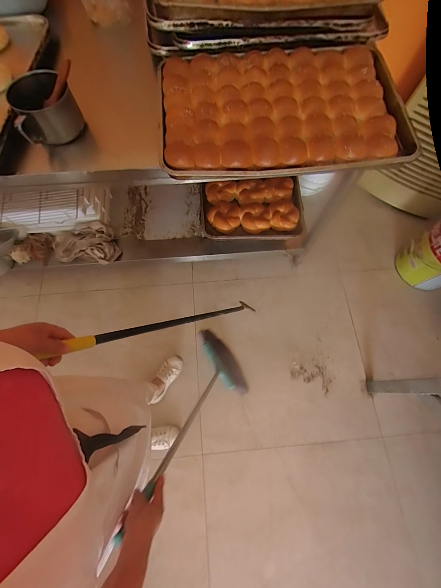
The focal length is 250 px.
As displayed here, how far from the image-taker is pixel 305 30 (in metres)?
0.615

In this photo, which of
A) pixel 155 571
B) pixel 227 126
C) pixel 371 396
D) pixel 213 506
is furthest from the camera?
pixel 371 396

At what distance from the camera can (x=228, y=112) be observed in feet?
1.837

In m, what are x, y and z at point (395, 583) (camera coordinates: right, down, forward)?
(0.634, 1.051, 0.916)

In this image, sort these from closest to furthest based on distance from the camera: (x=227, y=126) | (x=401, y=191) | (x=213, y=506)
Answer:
1. (x=227, y=126)
2. (x=213, y=506)
3. (x=401, y=191)

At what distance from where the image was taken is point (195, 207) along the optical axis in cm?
131.5

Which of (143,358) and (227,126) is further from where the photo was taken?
(143,358)

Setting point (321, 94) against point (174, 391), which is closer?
point (321, 94)

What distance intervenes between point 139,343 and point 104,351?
0.495ft

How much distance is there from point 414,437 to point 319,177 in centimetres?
129.9

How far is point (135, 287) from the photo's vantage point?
1.362 metres

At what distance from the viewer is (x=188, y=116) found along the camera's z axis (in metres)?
0.575

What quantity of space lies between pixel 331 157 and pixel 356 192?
0.923 metres

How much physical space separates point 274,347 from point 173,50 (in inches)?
44.47

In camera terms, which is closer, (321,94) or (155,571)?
(321,94)

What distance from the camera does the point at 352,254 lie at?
1.367 metres

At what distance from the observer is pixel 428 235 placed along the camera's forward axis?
110.3 cm

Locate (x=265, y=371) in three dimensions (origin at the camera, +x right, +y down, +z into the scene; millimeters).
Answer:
(212, 364, 1187)

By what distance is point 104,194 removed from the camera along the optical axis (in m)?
1.306

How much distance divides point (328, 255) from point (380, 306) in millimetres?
365

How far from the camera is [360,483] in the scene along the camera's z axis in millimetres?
1017

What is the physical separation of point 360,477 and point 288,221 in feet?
3.484

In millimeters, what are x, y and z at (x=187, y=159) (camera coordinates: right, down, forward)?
(-70, -286, 538)
